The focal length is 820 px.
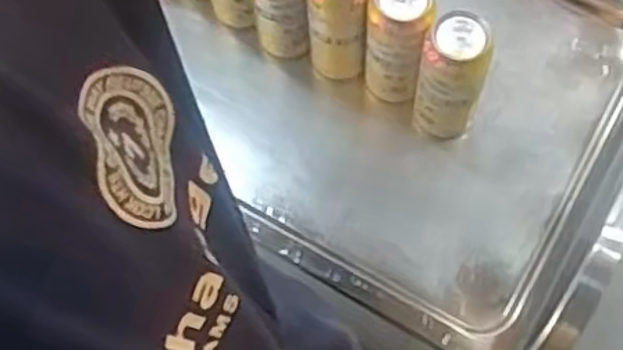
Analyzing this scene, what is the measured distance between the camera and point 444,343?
810 millimetres

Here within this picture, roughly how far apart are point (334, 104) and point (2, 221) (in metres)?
0.713

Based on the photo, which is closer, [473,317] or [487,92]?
[473,317]

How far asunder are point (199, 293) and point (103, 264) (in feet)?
0.224

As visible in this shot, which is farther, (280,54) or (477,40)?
(280,54)

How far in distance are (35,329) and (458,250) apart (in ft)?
2.146

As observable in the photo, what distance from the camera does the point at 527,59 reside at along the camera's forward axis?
3.038ft

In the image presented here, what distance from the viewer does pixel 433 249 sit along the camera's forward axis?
0.854m

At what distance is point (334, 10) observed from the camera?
31.76 inches

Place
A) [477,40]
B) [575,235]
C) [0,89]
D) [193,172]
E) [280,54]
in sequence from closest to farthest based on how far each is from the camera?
[0,89] < [193,172] < [477,40] < [575,235] < [280,54]

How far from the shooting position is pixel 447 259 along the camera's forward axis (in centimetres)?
84.9

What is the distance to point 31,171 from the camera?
0.248m

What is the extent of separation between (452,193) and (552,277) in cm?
13.6

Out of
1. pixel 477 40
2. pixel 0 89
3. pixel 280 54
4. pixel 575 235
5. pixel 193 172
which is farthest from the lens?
pixel 280 54

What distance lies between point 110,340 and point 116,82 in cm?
8.9

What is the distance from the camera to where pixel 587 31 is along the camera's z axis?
3.037 feet

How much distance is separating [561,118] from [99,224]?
0.718 meters

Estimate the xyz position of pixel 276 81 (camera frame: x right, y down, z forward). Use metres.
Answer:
(-0.040, -0.106, 0.930)

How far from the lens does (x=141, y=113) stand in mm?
307

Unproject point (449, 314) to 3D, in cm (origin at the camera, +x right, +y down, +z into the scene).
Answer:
(13.8, 13.9, 81.7)

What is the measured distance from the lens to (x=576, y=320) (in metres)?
0.735

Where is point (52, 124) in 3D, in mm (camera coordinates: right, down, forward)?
(-80, -16, 256)
